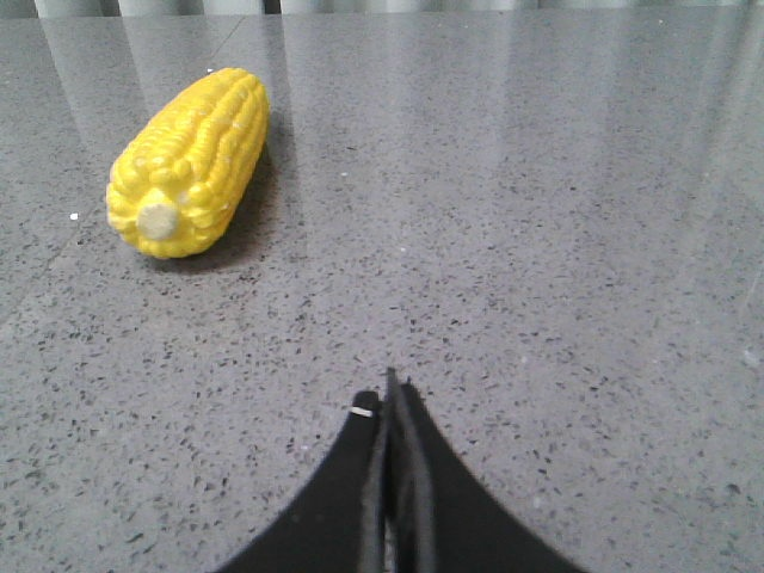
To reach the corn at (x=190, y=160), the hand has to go left.
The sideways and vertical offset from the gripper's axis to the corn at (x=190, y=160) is 7.5 centimetres to the left and 3.2 centimetres up.
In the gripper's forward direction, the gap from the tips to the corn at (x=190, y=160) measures 12.5 centimetres.
